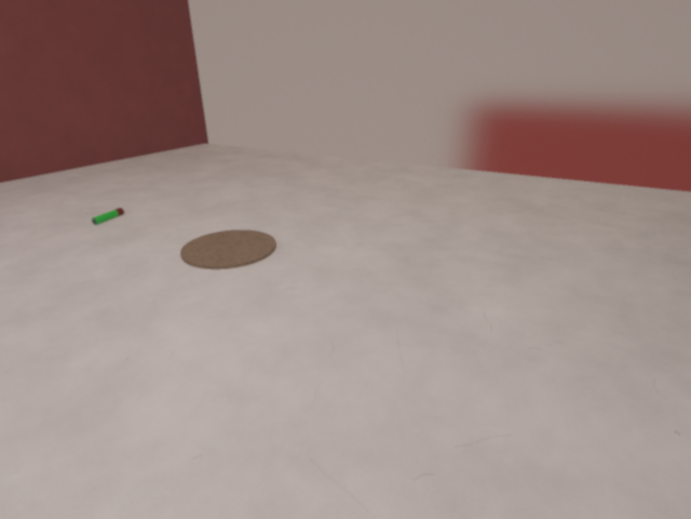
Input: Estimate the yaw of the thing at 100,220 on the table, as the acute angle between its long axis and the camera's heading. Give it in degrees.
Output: 18
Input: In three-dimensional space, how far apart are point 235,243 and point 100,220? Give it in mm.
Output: 207
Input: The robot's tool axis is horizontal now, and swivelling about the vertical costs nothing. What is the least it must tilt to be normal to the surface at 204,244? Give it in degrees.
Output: 90
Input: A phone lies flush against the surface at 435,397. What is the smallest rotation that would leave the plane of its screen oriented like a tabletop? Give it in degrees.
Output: 0
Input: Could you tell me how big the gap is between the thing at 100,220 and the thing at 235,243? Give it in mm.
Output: 153
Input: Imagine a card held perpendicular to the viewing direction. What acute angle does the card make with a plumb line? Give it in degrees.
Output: 25
